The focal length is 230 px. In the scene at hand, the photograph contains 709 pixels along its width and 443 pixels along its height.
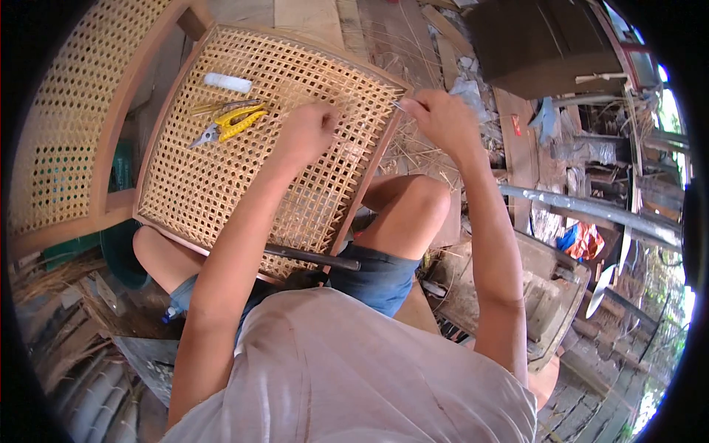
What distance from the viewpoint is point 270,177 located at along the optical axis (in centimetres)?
26.2

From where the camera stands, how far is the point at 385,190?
1.781 ft

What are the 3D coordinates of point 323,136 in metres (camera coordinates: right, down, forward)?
(-0.043, -0.137, 0.292)

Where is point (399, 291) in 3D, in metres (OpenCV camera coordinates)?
(0.101, 0.125, 0.490)

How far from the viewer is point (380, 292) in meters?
0.459

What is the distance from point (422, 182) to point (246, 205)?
1.088 feet

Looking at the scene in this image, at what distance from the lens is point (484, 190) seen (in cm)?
24.9

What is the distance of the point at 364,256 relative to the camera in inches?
18.56

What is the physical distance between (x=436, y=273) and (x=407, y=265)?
0.873 meters

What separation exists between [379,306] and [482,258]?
25.8cm

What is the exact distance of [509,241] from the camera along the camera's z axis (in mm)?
254

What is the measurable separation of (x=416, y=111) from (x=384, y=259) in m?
0.286

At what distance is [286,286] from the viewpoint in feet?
1.428

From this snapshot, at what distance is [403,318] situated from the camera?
3.277ft

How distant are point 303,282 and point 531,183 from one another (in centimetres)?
150.9

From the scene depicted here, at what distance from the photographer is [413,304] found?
1.023 metres

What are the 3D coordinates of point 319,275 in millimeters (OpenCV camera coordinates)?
(-72, 80, 450)
